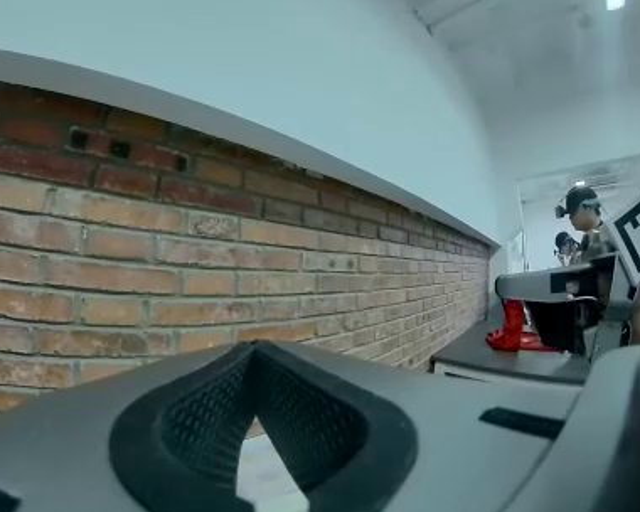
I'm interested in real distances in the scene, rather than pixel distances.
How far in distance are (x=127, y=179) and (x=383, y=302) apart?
0.884 metres

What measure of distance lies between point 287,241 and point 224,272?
0.182 meters

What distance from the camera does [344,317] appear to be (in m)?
0.792

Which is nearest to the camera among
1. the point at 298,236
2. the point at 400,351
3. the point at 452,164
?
the point at 298,236

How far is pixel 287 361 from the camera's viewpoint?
0.316ft

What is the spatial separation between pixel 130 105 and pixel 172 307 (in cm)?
37.4

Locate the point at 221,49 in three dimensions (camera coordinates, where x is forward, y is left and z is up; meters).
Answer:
(0.331, 0.150, 0.358)

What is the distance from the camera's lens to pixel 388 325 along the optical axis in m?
0.993

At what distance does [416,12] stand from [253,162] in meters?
1.768

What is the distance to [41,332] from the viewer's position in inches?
9.80

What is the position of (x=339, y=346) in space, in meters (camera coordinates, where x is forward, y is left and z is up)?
(0.778, -0.064, -0.270)

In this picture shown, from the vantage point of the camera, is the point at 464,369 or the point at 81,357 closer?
the point at 81,357

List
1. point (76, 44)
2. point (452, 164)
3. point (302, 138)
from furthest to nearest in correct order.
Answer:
point (452, 164) → point (302, 138) → point (76, 44)

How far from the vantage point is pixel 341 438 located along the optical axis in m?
0.074

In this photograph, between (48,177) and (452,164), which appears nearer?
(48,177)

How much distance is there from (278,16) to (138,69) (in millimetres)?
386

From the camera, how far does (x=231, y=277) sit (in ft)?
1.685

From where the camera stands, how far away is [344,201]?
792mm

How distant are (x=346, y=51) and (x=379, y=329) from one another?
2.987 ft

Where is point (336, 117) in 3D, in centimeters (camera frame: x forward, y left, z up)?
(55.1, -5.0, 31.9)

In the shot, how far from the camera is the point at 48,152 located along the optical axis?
23.9 cm

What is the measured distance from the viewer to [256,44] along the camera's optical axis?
1.266ft

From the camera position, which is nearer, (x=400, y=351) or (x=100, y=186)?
(x=100, y=186)
